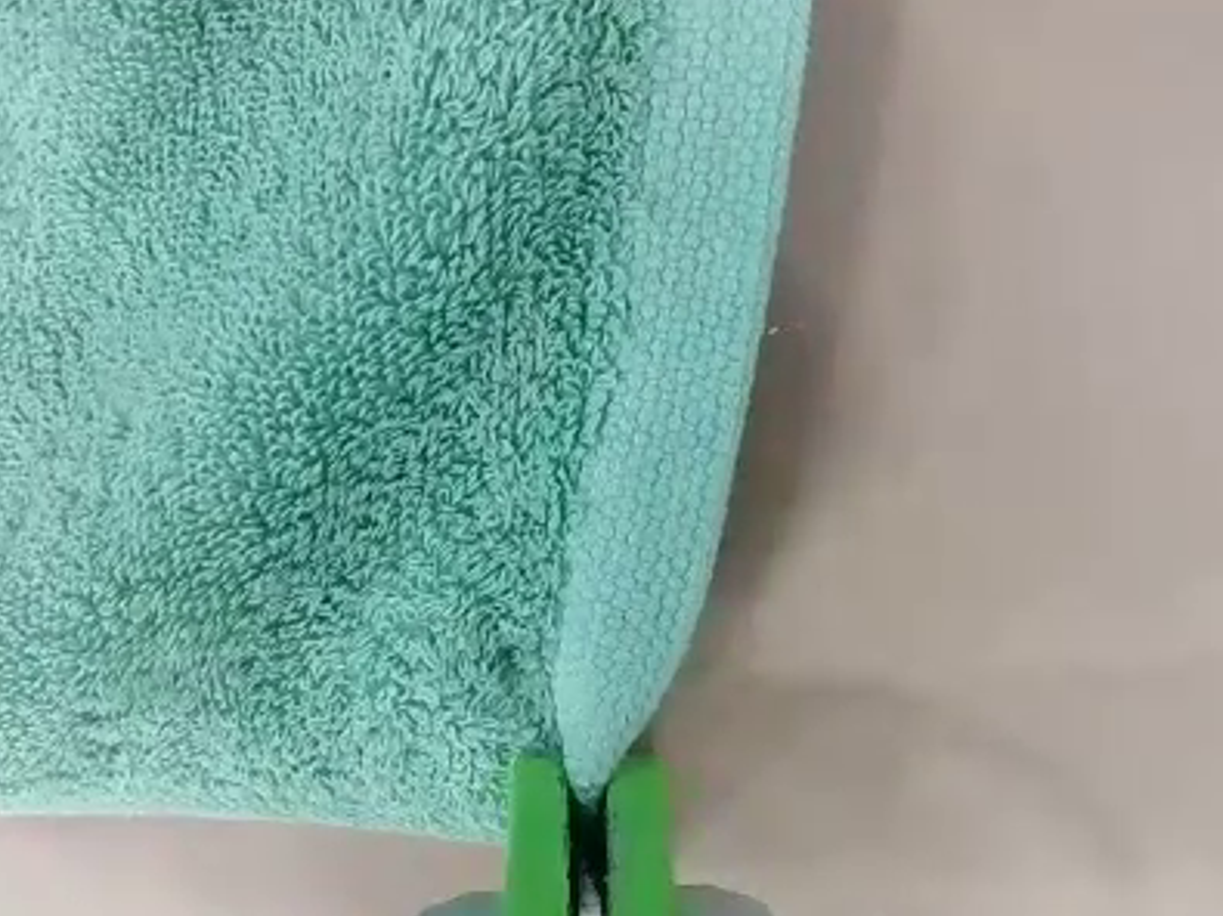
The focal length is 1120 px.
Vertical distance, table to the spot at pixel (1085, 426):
0 millimetres
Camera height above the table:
131 millimetres
